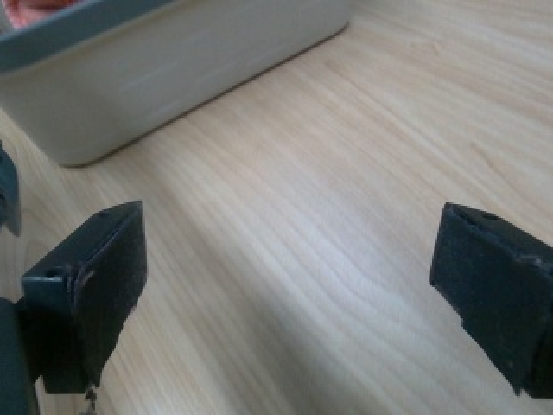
The camera sees the tub near 146,70 at a depth of twenty-one centimetres.
The estimated depth of the point at 78,370 from the camera is seven centimetres.
From the camera's viewpoint, the farther of the point at 230,161 and the point at 503,339 is the point at 230,161.
The point at 526,130 has a depth from the camera of twenty-one centimetres.
Comparing the point at 30,398 and the point at 249,109, the smaller distance from the camera belongs to the point at 30,398.
Relative to the camera, the point at 325,376 sits at a depth of fifteen centimetres.
